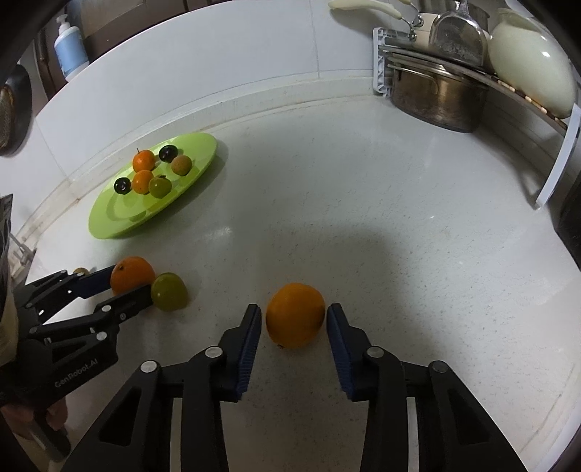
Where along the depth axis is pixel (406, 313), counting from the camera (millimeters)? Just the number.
126
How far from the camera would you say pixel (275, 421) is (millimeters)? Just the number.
98
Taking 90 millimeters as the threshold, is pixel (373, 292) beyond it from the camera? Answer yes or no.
yes
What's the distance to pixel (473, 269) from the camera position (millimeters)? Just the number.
133
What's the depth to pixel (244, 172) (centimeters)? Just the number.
23.6
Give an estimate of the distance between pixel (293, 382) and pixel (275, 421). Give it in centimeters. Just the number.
2.6
